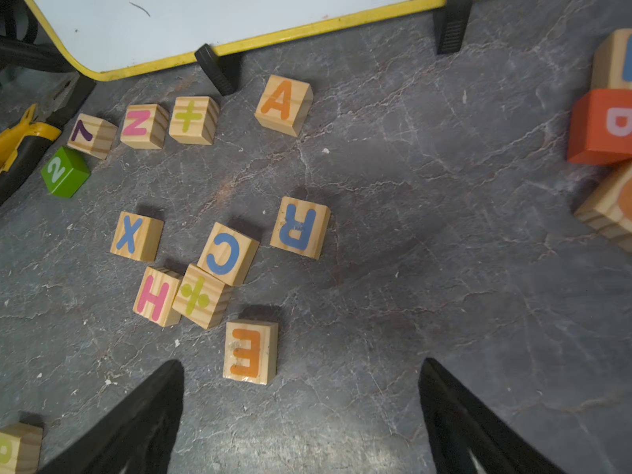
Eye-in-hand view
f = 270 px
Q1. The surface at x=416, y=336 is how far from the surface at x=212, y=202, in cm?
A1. 15.7 centimeters or so.

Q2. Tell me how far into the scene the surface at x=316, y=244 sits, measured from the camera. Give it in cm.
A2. Its depth is about 15.5 centimeters.

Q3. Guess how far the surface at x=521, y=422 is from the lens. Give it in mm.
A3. Close to 136 millimeters.

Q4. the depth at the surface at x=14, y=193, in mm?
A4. 244 millimeters from the camera.

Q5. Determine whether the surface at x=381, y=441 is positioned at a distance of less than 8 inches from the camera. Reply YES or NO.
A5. YES.

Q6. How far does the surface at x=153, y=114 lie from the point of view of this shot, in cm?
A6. Its depth is about 19.9 centimeters.

